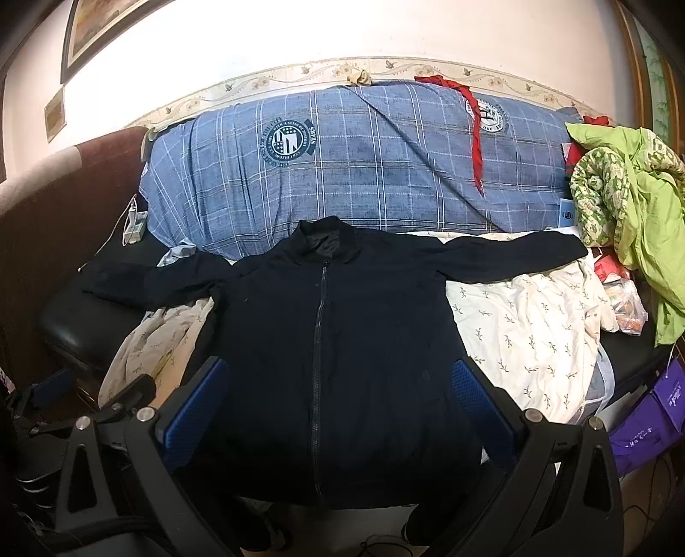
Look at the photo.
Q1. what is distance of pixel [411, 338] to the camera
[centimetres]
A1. 40.5 centimetres

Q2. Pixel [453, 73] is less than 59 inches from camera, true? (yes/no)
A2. yes

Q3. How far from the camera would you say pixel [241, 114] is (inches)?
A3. 24.9 inches

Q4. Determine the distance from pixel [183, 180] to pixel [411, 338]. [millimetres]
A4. 766 millimetres

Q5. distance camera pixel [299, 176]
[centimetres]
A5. 66.6 centimetres

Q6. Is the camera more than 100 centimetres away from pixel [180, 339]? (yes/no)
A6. no

